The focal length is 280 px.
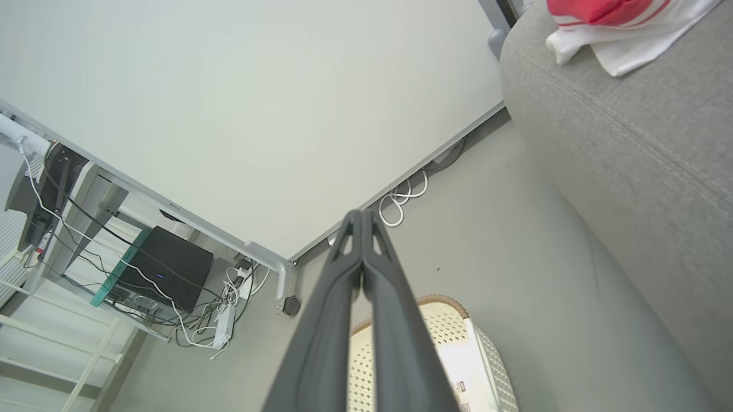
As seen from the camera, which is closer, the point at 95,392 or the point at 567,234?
the point at 567,234

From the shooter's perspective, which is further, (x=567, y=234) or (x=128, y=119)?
(x=128, y=119)

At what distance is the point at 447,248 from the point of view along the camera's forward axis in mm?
678

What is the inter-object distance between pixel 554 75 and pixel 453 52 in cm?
42.1

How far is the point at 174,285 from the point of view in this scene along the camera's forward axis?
1.814 m

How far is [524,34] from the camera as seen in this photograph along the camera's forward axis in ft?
1.136

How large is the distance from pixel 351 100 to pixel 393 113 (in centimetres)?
11.1

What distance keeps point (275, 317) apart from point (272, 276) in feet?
0.833

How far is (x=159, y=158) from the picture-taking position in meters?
0.758

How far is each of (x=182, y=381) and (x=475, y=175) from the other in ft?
5.349

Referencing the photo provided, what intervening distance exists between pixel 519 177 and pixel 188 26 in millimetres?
797

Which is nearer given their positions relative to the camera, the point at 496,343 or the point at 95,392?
the point at 496,343

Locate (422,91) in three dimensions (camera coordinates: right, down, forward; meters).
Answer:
(0.144, -0.279, 0.688)

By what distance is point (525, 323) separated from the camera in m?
0.472

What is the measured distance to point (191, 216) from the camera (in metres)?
0.900

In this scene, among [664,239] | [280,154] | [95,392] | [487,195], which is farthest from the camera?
[95,392]

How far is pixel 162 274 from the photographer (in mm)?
1795

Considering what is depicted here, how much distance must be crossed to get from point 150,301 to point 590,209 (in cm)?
218.2

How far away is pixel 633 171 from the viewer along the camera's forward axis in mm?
191

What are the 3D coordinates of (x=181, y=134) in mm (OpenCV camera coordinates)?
(-477, -181, 719)

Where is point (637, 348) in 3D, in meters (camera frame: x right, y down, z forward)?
(0.371, 0.197, 0.356)

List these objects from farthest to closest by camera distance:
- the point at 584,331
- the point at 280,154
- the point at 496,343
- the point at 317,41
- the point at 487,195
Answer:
the point at 280,154, the point at 487,195, the point at 317,41, the point at 496,343, the point at 584,331

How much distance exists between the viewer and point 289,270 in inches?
40.93
